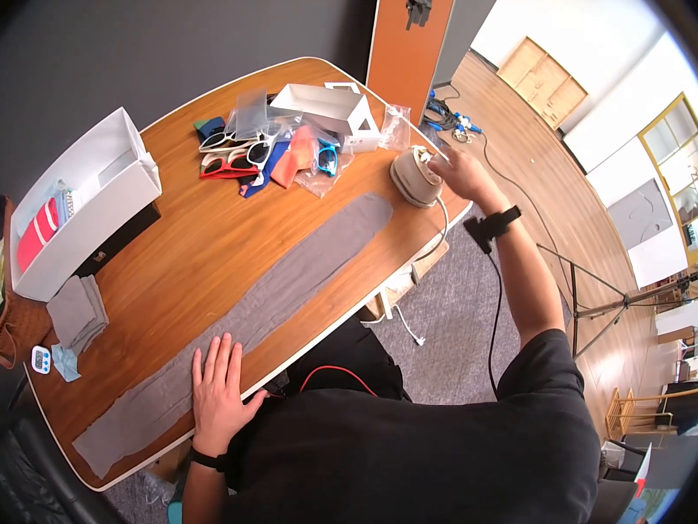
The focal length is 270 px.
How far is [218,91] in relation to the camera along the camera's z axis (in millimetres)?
601

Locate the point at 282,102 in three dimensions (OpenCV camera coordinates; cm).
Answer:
(-15.3, -38.2, 54.3)

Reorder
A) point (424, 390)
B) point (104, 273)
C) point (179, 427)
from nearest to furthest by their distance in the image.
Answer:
point (179, 427) < point (104, 273) < point (424, 390)

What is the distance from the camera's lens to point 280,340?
44.4 cm

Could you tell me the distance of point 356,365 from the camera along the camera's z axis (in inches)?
22.18

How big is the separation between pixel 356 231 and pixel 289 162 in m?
0.204

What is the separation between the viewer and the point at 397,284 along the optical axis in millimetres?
1034

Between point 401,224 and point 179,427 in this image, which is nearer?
point 179,427

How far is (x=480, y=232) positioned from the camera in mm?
428

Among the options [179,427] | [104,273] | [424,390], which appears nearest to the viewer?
[179,427]

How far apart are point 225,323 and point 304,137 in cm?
40.4

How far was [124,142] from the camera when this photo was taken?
385 mm

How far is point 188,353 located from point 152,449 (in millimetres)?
224

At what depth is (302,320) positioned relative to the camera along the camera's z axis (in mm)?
462

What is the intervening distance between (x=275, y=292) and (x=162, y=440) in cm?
37.4

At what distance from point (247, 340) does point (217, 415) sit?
145 mm

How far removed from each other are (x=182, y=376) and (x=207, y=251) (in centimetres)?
24.3

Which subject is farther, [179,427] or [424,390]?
[424,390]

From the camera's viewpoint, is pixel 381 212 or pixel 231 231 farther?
pixel 381 212

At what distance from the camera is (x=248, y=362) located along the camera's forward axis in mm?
417

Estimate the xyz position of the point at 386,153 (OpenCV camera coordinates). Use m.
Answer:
(0.094, -0.266, 0.617)

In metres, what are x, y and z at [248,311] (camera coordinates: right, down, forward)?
(-0.177, 0.087, 0.444)

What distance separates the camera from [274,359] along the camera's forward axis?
1.417 feet
